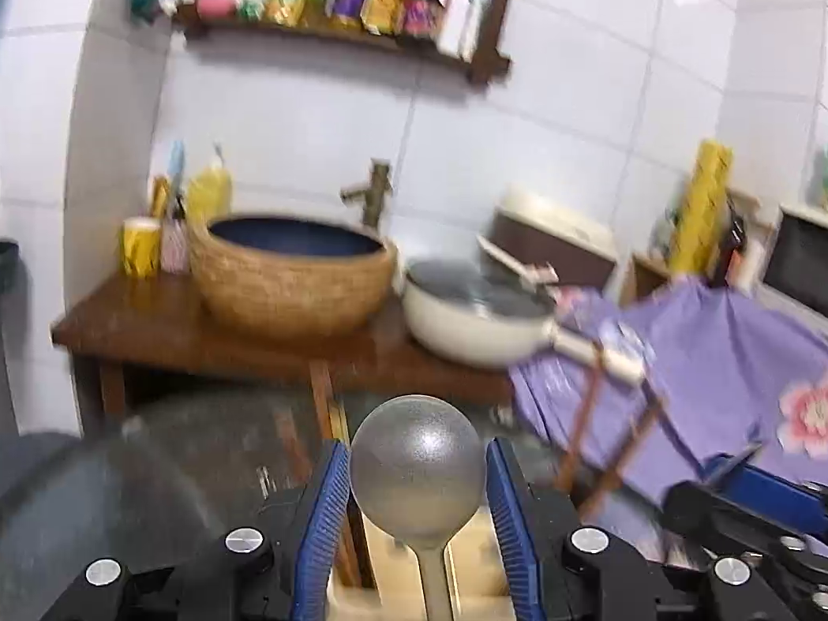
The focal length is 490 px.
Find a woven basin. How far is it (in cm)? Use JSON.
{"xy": [273, 276], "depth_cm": 69.9}
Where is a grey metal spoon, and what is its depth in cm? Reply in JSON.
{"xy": [418, 472], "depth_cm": 11.1}
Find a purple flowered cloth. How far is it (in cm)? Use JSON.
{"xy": [734, 368], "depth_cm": 83.2}
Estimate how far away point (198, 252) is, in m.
0.734
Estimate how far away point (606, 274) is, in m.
1.030
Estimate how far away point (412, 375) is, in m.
0.766
